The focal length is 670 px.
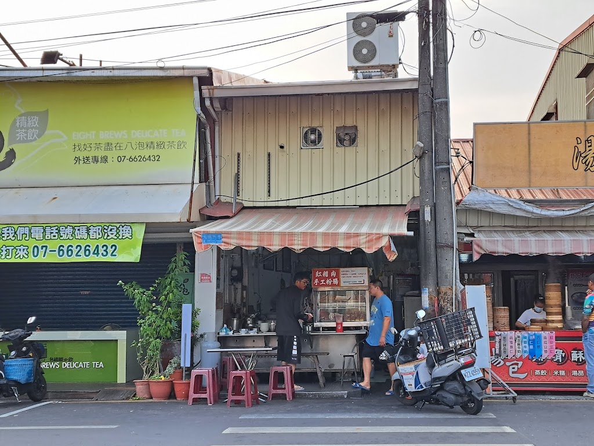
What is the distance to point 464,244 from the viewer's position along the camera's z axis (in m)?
11.3

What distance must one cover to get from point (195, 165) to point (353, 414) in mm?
5307

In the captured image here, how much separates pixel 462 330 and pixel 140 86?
7.22 m

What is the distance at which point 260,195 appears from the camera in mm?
12359

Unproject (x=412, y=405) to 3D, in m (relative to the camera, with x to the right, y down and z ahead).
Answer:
(1.68, 2.64, 9.68)

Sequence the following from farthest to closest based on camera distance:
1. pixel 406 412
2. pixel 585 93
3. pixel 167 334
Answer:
pixel 585 93 → pixel 167 334 → pixel 406 412

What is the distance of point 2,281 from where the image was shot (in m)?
13.4

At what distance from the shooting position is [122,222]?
11203 millimetres

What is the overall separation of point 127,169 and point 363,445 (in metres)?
7.20

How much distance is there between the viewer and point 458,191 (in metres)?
12.3

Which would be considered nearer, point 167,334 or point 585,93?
point 167,334

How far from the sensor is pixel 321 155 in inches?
483

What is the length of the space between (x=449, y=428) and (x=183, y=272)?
5541 millimetres

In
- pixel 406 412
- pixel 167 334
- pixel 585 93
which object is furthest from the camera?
pixel 585 93

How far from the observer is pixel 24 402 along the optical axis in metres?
11.0

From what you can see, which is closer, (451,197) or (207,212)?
(451,197)

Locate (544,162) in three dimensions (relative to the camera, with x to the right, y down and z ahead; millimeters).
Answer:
(4175, -1021, 11242)

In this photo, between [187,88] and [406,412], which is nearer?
[406,412]

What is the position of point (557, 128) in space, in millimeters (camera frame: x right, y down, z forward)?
(4408, -1594, 11289)

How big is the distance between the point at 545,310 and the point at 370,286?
3.10 metres

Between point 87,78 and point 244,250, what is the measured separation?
173 inches

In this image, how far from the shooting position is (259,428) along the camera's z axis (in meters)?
8.21

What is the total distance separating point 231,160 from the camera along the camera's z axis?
1241cm
